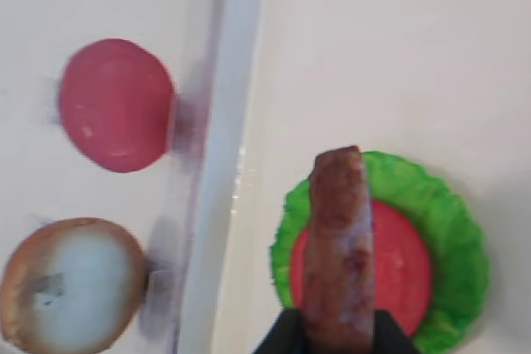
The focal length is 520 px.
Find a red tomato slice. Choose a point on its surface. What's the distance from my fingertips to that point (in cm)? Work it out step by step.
Where the fingertips would meet: pixel (333, 344), depth ≈ 12.2 cm
Red tomato slice: pixel (114, 101), depth ≈ 31.3 cm
Forward = object depth - fingertip depth = 31.3 - 12.2 = 19.1 cm
Right of the fingertips ≈ -13.2 cm
Down from the fingertips ≈ -10.7 cm
Total distance = √(forward² + right² + down²) = √(19.1² + (-13.2)² + (-10.7)²) = 25.6 cm
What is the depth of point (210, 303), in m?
0.353
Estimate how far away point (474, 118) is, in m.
0.265
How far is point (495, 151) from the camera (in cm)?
26.0
